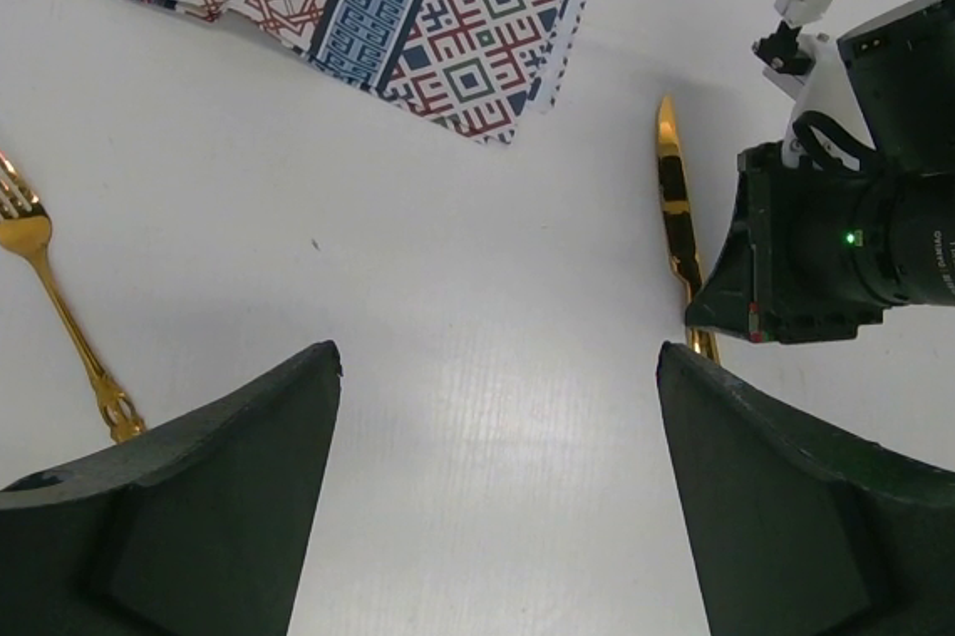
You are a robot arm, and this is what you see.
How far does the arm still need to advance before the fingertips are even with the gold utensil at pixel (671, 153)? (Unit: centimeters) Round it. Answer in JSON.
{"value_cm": 25}
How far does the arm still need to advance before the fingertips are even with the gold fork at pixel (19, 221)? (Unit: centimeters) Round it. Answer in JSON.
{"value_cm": 15}
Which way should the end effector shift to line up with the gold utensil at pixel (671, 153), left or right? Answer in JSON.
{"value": "right"}
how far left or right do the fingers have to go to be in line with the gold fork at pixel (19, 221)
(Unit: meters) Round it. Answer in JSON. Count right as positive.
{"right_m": -0.25}
